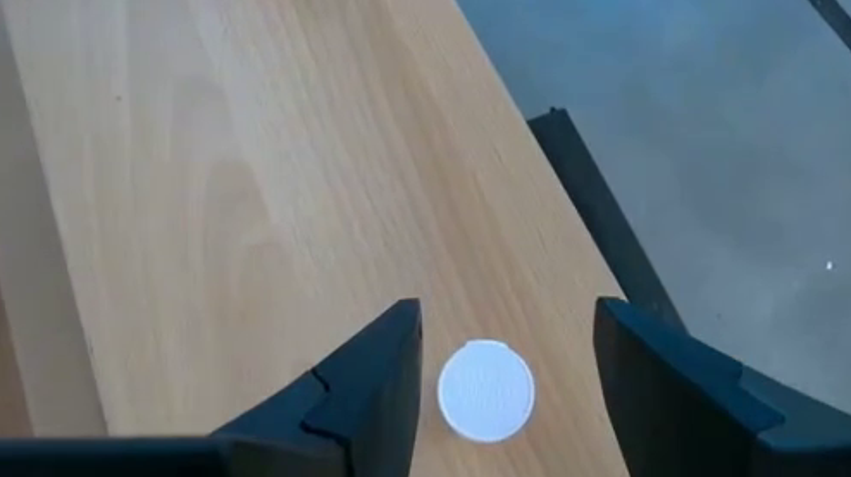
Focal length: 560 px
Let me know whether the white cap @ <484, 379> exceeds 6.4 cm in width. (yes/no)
no
